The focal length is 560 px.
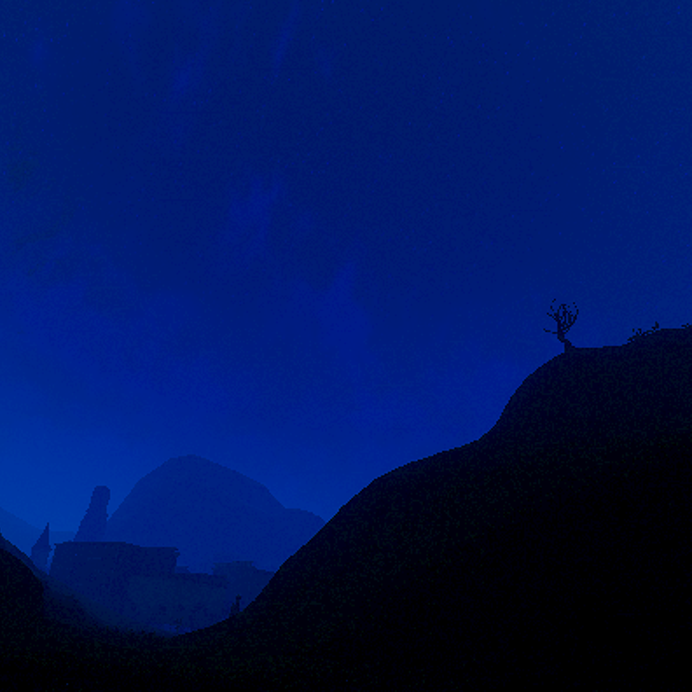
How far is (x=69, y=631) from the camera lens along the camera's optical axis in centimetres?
2316

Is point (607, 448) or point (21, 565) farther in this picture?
point (21, 565)

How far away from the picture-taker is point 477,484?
23227 mm

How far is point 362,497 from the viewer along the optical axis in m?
30.9

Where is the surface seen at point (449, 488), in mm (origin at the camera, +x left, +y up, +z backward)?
(-4590, -6323, -24904)

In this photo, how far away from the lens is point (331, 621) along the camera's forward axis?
1832 cm

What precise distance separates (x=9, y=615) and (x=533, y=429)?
27.2 m

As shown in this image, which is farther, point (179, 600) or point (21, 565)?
point (179, 600)

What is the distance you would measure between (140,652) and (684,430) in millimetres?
23123

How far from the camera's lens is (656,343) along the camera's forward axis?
121 ft

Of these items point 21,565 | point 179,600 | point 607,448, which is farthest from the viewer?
point 179,600

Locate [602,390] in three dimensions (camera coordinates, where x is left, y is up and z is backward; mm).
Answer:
(-14606, -2699, -34158)

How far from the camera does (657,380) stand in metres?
33.2

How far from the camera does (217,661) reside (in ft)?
53.4

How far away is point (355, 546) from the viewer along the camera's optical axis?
25.5 meters

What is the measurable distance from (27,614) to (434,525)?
17995 mm

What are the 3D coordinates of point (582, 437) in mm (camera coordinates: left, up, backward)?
(-10518, -4183, -26152)

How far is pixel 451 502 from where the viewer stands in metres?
23.0

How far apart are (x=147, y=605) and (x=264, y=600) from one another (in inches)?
2208

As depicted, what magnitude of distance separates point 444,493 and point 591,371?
16325mm

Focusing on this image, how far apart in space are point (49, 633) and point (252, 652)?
29.8 feet

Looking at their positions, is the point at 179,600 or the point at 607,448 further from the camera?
the point at 179,600

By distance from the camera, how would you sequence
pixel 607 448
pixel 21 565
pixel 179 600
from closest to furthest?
pixel 607 448, pixel 21 565, pixel 179 600
